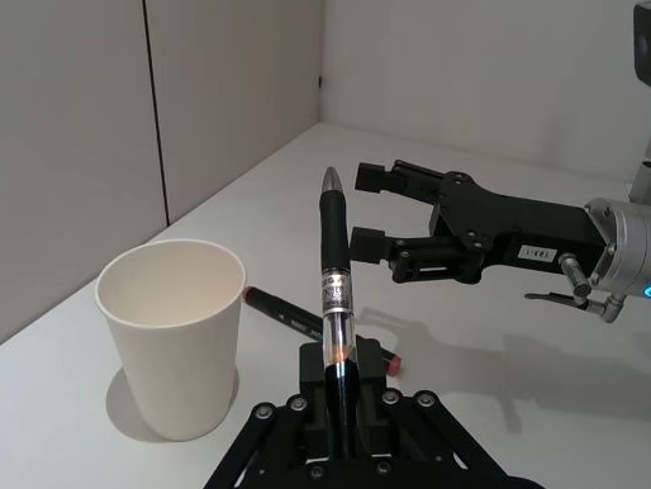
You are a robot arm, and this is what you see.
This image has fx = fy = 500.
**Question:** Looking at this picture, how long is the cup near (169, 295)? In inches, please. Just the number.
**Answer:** 5.1

